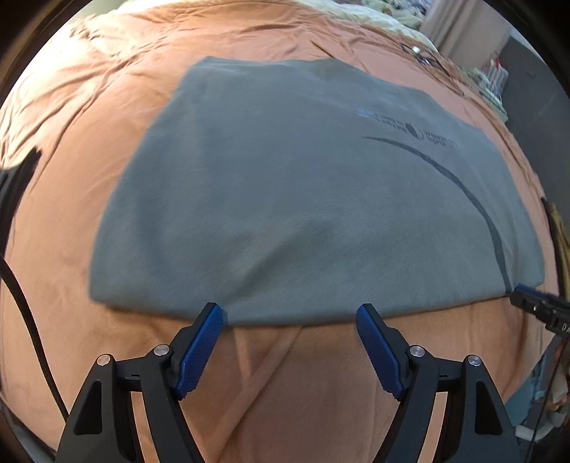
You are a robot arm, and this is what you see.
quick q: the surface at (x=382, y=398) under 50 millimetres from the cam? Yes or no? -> No.
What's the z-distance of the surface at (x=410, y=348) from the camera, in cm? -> 7.0
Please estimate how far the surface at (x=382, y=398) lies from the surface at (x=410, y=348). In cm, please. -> 6.8
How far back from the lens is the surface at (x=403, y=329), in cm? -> 12.4
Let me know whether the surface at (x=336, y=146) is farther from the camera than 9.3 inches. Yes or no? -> No.
